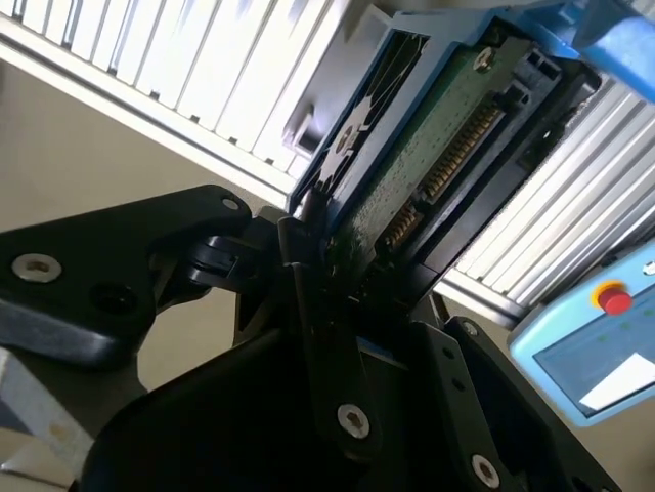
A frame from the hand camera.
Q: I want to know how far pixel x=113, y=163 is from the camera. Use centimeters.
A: About 123.7 cm from the camera.
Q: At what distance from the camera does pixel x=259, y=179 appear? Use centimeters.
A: About 41.8 cm.
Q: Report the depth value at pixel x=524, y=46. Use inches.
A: Roughly 3.3 in.
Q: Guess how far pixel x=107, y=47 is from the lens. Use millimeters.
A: Pixel x=107, y=47 sits about 358 mm away.
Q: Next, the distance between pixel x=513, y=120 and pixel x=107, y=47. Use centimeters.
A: 38.8 cm or so.
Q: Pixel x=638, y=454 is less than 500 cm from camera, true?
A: yes
